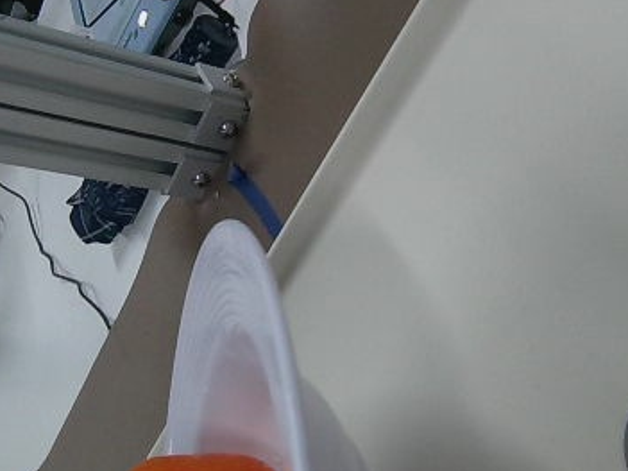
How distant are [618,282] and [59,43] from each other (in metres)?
0.258

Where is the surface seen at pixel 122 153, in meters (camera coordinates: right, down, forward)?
(-0.095, -0.041, 0.405)

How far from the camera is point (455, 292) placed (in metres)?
0.289

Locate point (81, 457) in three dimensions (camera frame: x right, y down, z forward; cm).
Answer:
(-15.0, 14.3, 52.7)

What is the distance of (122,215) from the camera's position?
0.733 meters

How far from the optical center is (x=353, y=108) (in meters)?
0.348

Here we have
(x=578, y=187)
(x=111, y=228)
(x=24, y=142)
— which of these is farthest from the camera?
(x=111, y=228)

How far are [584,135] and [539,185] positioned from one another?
21 mm

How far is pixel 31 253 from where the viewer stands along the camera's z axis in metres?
0.982

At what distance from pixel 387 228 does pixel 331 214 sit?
0.034m

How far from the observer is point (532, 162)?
0.269 meters

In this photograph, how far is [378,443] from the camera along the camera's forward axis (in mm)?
310

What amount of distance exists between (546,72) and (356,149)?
0.089 m

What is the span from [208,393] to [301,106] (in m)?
0.161

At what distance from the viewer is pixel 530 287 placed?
26.5 cm

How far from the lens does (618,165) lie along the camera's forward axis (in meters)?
0.246

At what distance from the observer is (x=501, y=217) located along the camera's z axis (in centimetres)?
27.7

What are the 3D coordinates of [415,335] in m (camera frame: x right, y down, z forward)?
(0.036, 0.036, 0.302)

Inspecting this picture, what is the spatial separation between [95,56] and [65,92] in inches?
0.87

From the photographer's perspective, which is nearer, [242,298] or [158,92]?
[242,298]

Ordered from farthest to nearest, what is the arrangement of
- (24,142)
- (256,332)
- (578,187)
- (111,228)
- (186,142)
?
(111,228) > (186,142) > (24,142) > (578,187) > (256,332)

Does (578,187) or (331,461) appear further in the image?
(578,187)

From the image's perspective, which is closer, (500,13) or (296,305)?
(500,13)
